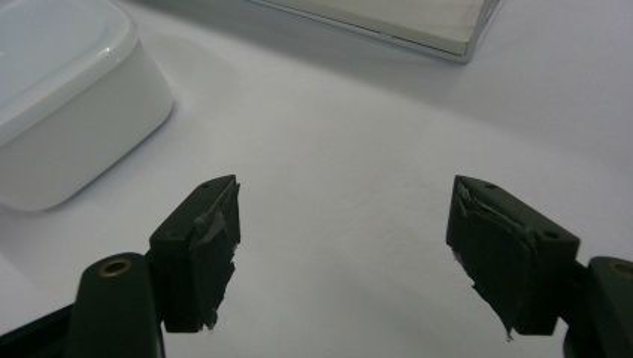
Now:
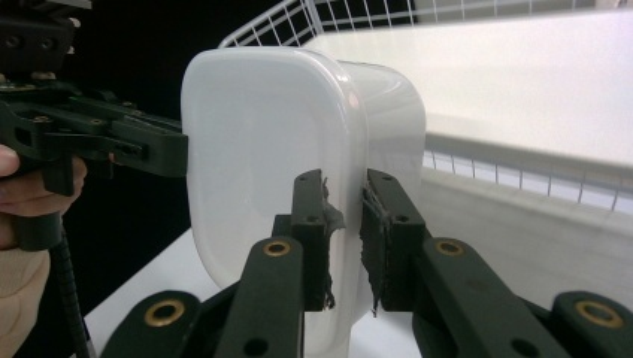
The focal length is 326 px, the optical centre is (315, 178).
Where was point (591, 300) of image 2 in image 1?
on the gripper
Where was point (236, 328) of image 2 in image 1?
on the gripper
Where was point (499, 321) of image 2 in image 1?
on the gripper
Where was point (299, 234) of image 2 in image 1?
on the gripper
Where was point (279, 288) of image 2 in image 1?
on the gripper
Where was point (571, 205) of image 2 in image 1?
out of view
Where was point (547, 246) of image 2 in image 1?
out of view
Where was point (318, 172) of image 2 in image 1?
moved
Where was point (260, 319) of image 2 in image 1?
on the gripper
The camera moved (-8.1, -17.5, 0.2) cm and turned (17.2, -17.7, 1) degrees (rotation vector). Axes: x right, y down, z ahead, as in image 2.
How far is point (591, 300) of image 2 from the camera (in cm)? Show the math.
Same point in image 1: it moves with the camera, so can't triangulate
Depth by eye: about 5.6 cm
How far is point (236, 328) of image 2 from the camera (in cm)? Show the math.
Same point in image 1: it moves with the camera, so can't triangulate
Depth by eye: about 4.7 cm
